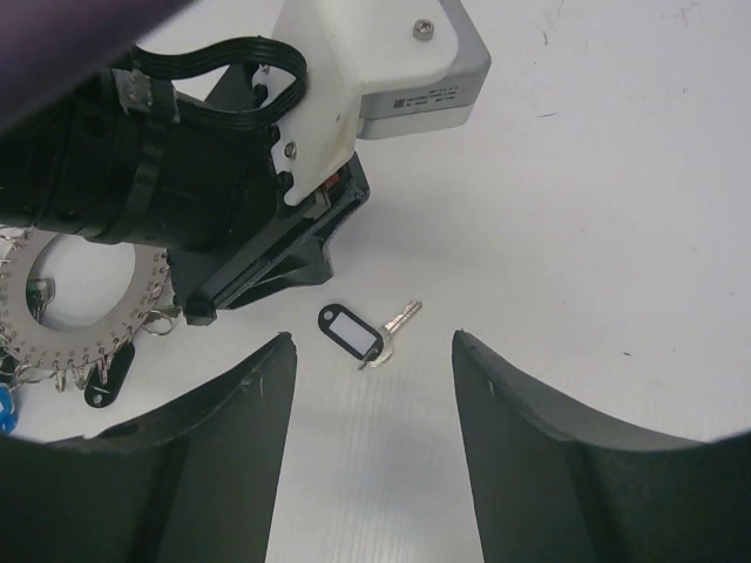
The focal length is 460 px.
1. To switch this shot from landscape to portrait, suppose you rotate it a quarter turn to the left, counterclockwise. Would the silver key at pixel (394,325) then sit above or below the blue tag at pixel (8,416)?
Above.
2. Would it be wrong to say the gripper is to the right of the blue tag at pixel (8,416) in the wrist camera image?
No.
